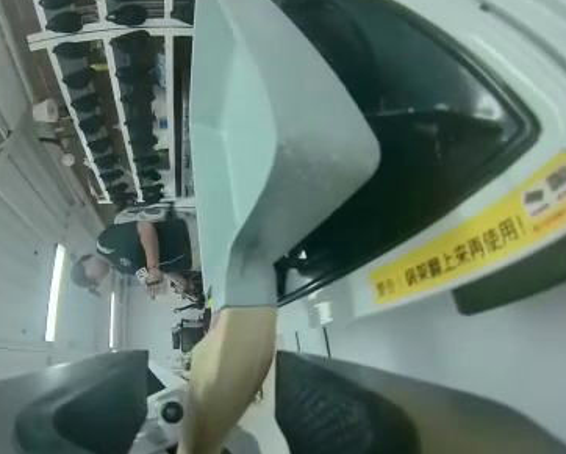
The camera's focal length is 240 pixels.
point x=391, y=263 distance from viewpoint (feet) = 0.3
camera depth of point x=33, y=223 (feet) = 6.2
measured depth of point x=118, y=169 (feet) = 6.8
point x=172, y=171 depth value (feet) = 7.6
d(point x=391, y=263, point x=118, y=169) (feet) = 9.0
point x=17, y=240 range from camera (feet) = 5.1
